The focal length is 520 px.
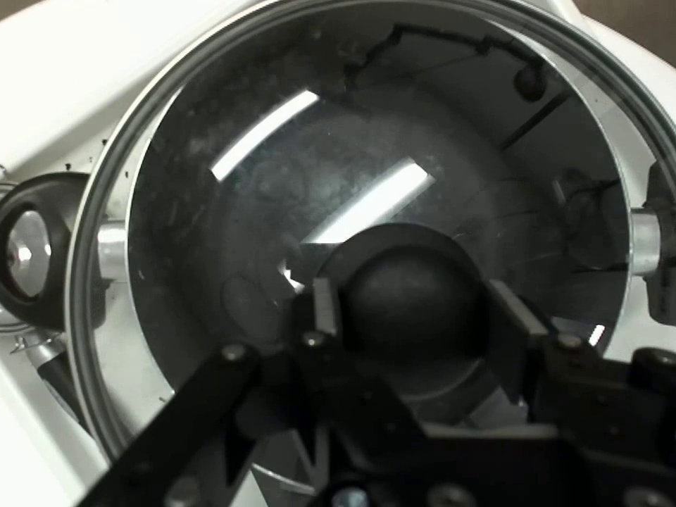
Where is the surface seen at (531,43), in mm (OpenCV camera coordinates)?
(86, -94, 236)

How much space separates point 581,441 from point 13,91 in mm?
448

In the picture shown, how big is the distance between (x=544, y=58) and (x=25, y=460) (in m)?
0.43

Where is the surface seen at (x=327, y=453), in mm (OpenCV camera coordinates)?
(-2, 40, 102)

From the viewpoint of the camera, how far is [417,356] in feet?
0.53

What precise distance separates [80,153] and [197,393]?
1.109ft

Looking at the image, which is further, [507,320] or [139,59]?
[139,59]

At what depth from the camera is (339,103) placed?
25.4 cm

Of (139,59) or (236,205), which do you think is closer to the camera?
(236,205)

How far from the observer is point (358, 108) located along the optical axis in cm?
25.5

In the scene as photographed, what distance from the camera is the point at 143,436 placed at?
9.1 cm

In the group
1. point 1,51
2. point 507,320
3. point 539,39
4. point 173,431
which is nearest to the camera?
point 173,431

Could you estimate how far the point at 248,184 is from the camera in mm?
254

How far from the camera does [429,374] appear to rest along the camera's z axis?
16.5cm

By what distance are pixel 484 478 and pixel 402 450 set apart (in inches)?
0.59

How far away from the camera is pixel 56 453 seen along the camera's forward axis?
1.189 feet

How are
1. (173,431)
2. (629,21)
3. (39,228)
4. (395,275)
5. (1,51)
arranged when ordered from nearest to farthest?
(173,431), (395,275), (39,228), (1,51), (629,21)

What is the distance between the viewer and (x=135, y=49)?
0.39 metres

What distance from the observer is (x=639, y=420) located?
9.6 centimetres

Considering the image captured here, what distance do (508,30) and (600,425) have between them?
197mm

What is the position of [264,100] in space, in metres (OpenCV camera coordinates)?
(-0.036, -0.075, 0.252)
